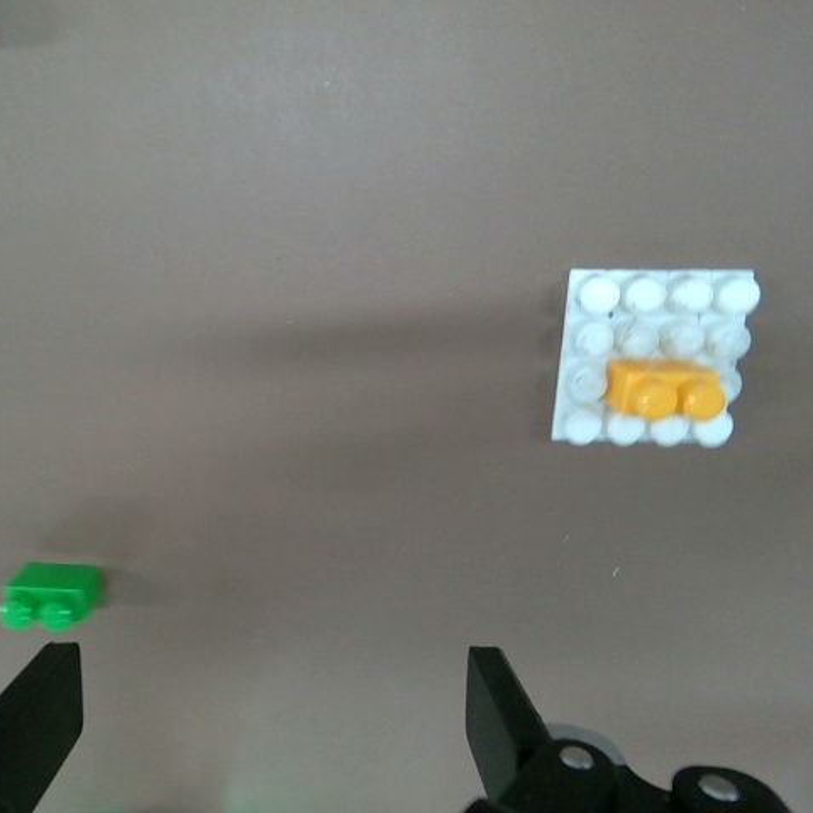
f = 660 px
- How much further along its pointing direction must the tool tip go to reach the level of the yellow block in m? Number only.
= 0.272
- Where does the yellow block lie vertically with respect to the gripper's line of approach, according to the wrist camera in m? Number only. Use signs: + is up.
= 0.054
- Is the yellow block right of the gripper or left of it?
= right
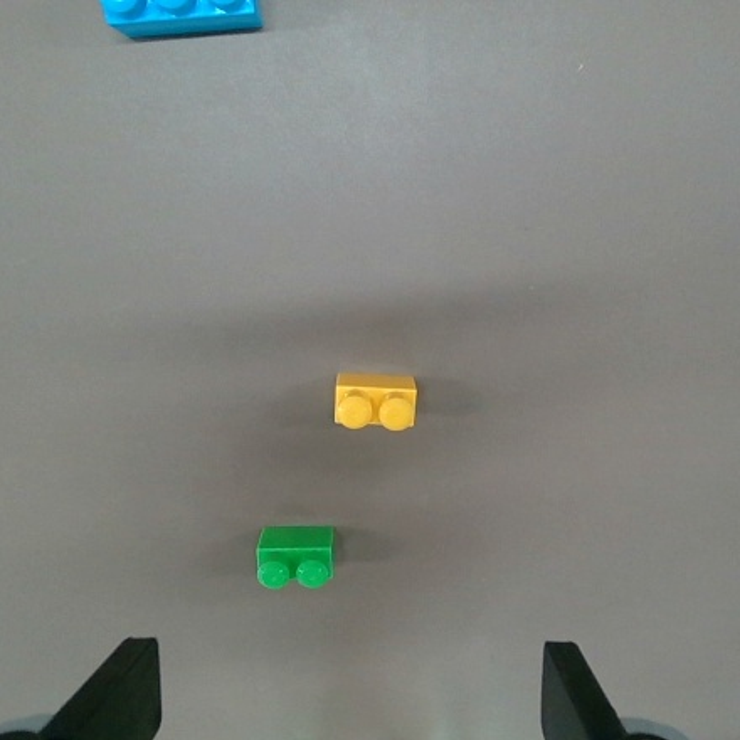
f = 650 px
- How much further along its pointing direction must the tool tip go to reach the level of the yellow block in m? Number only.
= 0.331
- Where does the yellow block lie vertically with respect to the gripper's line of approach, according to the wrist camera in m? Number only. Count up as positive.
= 0.042
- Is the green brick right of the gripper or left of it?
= left
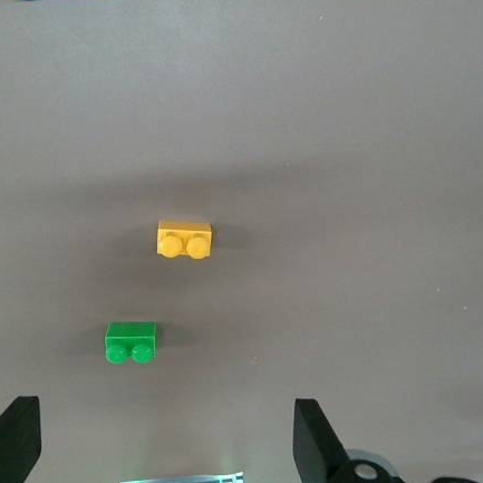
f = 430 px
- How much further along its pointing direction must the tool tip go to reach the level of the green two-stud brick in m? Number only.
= 0.375
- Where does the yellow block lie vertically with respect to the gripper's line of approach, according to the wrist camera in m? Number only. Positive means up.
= 0.042
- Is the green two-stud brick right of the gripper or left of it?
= left
